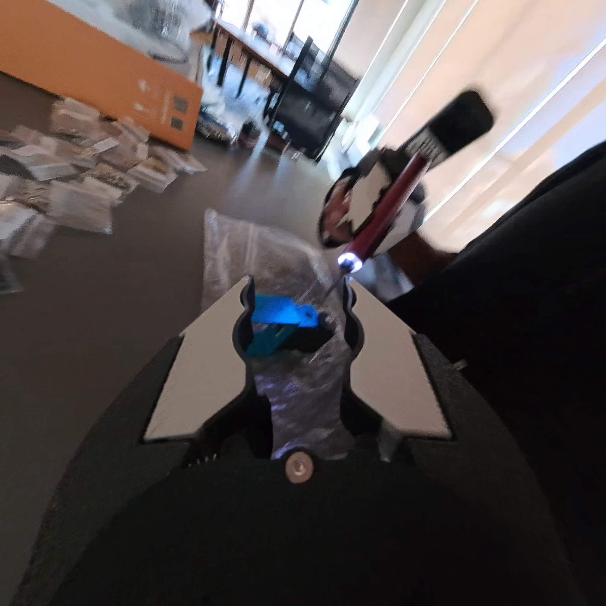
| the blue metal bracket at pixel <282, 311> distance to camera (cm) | 19.9 |
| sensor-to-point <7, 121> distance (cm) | 24.7 |
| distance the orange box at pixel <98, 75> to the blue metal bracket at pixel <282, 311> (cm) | 36.9 |
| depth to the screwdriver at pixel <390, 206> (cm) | 22.9 |
